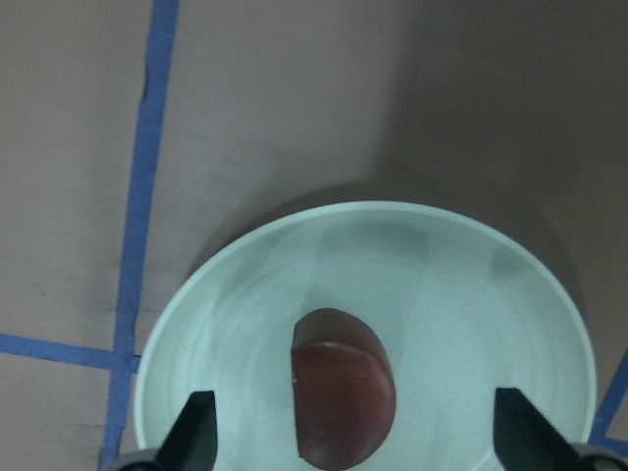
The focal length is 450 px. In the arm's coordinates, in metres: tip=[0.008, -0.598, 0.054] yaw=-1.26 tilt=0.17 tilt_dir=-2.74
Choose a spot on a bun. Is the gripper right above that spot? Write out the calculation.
Bun: at (342, 388)
Where the gripper would land: (348, 375)
Error right in the image ≈ -0.002 m
Error up in the image ≈ -0.005 m
Image right, in the arm's axes = (cos(yaw), sin(yaw)) = (cos(-1.26), sin(-1.26)) = (0.306, -0.952)
Image up, in the arm's axes = (-sin(yaw), cos(yaw)) = (0.952, 0.306)
Move = error right × image right + error up × image up = -0.002 × (0.306, -0.952) + (-0.005) × (0.952, 0.306) = (-0.005, 0.000) m
New position = tip + move = (0.008, -0.598) + (-0.005, 0.000) = (0.003, -0.598) m
Distance to move = √((-0.005)² + 0.000²) = 0.005 m
Lined up (within 0.02 m)? 0.005 < 0.02, so yes
